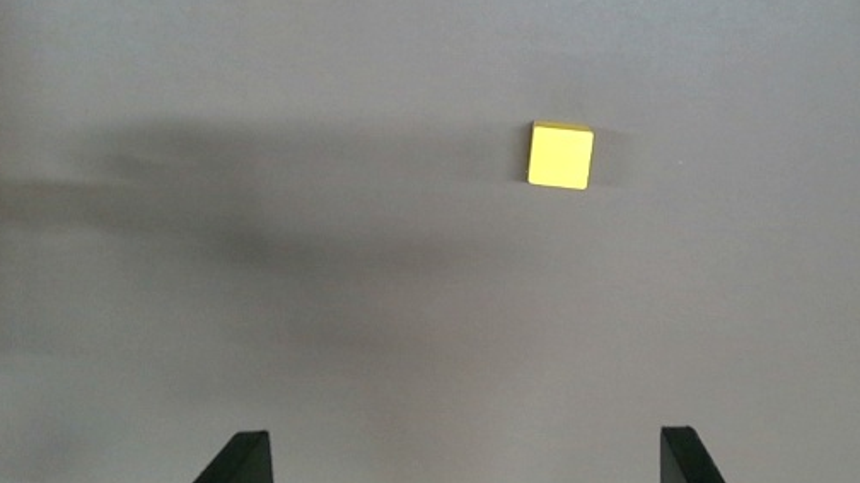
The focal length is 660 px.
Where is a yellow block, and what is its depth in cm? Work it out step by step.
Location: (562, 151)
Edges: (557, 187), (564, 124)
Span in pixels = √((564 - 557)² + (187 - 124)²) = 63 px
Real span ≈ 5.3 cm
Depth = focal length × real span / span in pixels = 660 × 5.3 / 63 = 55.5 cm
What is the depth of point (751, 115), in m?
0.583
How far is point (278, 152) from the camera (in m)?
0.603
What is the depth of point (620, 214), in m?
0.607
